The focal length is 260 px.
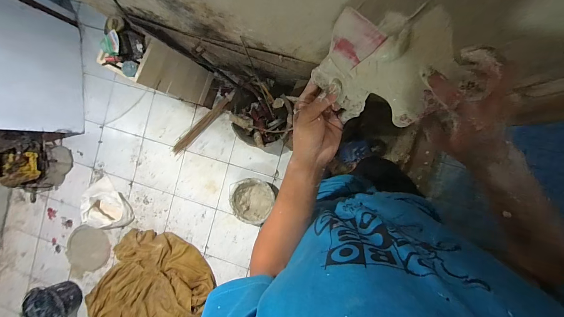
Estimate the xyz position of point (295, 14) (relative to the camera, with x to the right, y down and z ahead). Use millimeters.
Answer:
(35, -378, 670)

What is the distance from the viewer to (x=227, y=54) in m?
1.127

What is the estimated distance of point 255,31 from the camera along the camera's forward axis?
2.749 ft

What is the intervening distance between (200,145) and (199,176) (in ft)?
0.648

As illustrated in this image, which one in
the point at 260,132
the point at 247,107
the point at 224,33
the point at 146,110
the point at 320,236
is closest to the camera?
the point at 320,236

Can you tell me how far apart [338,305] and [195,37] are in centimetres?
108.7

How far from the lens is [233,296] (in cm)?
38.2

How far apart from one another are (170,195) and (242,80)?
0.894m

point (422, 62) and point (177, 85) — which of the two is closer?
point (422, 62)

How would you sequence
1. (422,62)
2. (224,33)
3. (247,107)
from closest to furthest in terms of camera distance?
(422,62), (224,33), (247,107)

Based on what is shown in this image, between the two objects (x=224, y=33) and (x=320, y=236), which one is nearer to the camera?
(x=320, y=236)

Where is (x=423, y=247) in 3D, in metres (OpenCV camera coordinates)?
(0.170, 0.107, 0.308)

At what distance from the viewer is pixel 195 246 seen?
163.9 cm

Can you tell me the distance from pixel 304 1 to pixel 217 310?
64.4 centimetres

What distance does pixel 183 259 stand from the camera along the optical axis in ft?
5.345

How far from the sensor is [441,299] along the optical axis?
0.231m

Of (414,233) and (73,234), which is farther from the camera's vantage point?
(73,234)

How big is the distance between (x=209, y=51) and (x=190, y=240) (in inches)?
45.75

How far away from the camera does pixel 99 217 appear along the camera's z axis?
1.599 m

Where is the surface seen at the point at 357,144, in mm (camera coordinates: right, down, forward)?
(407, -75, 1379)

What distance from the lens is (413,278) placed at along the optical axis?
10.19 inches

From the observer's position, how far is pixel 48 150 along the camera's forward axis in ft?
5.142

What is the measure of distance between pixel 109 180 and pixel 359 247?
6.122 ft
